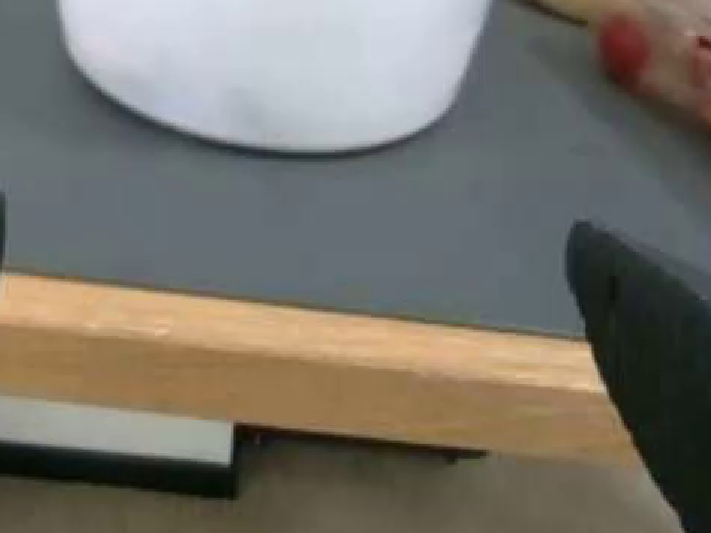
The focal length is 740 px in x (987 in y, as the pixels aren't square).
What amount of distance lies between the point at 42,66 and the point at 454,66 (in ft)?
0.584

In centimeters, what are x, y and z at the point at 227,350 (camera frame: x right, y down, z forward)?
(-3.9, 1.9, 21.8)

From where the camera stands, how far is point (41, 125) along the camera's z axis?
271 mm

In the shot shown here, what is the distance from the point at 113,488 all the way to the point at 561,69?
923 mm

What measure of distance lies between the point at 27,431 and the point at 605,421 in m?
1.034

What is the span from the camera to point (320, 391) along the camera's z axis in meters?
0.227

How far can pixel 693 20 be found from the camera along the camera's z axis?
359mm

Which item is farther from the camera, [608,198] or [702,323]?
[608,198]

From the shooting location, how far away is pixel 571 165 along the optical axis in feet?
1.075

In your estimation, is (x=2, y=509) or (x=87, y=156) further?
(x=2, y=509)

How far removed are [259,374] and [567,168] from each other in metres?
0.165

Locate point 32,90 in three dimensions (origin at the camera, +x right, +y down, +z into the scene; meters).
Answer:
(-0.135, -0.056, 0.288)

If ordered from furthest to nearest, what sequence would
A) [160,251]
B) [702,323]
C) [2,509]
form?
[2,509] → [160,251] → [702,323]

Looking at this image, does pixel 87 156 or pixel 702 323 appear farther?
pixel 87 156

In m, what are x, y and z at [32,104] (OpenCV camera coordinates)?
(-0.131, -0.050, 0.280)

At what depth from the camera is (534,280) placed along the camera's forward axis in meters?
0.263

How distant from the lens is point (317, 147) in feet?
0.947

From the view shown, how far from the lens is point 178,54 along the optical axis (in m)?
0.262

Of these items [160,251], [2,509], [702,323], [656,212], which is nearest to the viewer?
[702,323]

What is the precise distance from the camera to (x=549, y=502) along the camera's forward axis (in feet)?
4.215

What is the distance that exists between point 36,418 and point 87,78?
0.899 meters

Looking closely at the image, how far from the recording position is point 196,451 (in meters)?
1.126

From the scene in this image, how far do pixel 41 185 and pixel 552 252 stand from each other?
0.183 m
